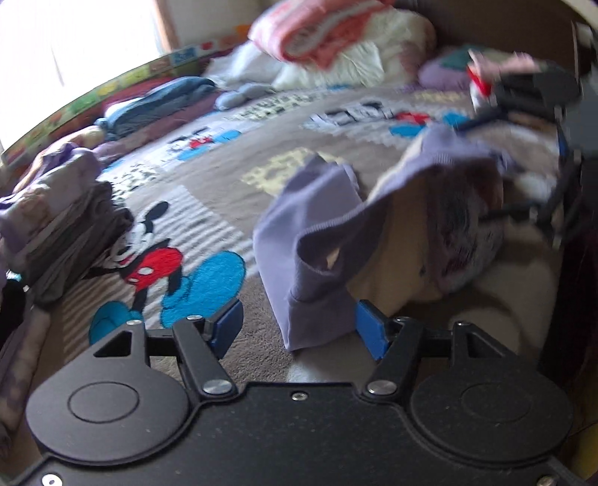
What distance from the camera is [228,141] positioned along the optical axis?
665mm

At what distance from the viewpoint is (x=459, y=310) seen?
0.202 metres

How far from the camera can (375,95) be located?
74.8cm

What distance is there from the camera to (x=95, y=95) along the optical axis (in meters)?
1.085

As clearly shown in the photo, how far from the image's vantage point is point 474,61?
454 mm

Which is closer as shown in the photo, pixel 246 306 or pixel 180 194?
pixel 246 306

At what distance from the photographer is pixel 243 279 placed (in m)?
0.277

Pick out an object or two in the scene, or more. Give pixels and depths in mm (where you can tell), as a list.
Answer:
- cream cloth [411, 261]
- folded blue garment [164, 100]: 1059 mm
- lilac garment [321, 239]: 167 mm
- Mickey Mouse blanket [209, 179]: 493 mm

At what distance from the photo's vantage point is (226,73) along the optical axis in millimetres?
1274

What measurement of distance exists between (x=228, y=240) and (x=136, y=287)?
0.135 m

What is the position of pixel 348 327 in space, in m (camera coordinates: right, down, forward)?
(0.036, 0.064, 0.200)

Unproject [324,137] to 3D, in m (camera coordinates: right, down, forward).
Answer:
(0.047, -0.213, 0.541)

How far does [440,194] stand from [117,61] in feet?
6.241

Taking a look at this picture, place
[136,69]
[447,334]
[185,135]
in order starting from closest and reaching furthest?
[447,334], [185,135], [136,69]

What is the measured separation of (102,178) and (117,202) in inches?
21.52

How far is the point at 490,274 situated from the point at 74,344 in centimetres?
47.4

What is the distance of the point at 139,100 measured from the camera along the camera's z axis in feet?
3.356

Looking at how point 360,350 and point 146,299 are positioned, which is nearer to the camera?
point 360,350
